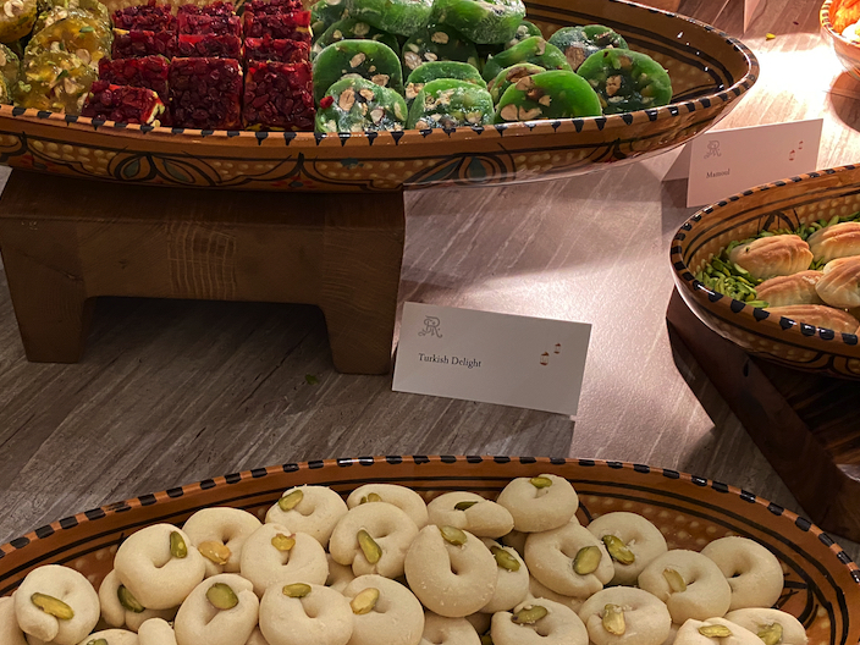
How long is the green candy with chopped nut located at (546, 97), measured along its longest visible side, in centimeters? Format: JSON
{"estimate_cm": 5.3}
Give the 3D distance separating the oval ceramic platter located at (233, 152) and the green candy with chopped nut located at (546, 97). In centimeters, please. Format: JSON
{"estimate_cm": 18.5}
